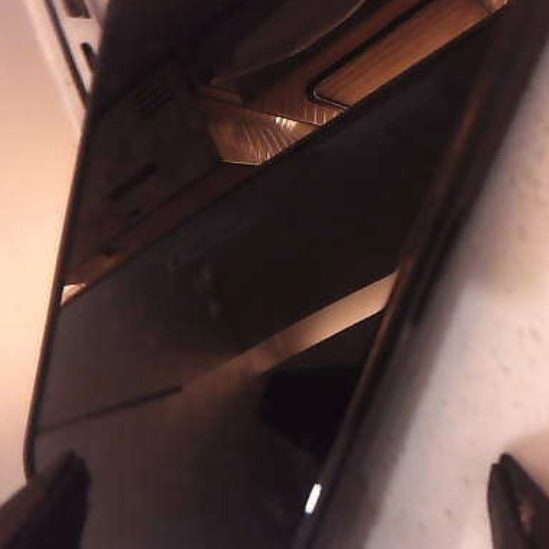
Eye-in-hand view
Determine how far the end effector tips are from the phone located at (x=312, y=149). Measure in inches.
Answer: That's about 1.9 inches.
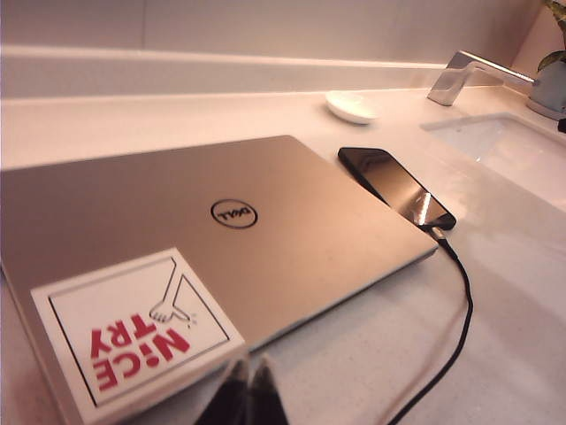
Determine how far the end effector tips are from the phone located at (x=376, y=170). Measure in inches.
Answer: That's about 17.0 inches.
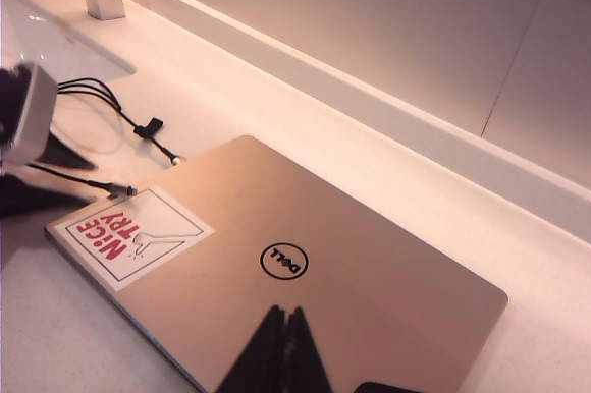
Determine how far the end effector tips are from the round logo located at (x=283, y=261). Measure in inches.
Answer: That's about 11.7 inches.
